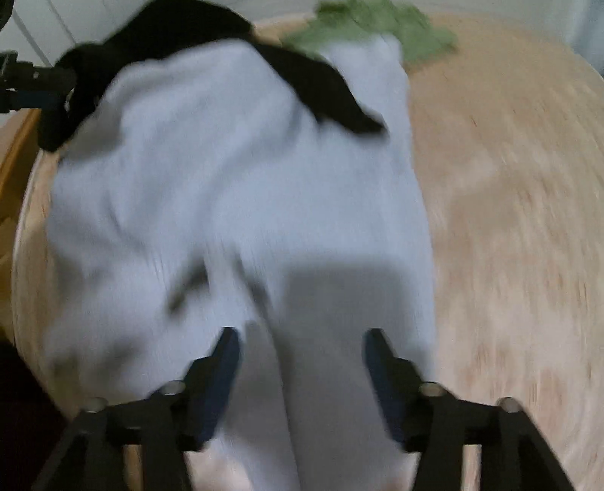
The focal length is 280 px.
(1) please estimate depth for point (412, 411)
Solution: 0.060 m
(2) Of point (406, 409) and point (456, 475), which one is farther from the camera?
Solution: Point (406, 409)
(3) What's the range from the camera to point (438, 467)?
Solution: 0.040 m
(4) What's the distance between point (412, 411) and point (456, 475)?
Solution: 0.024 m
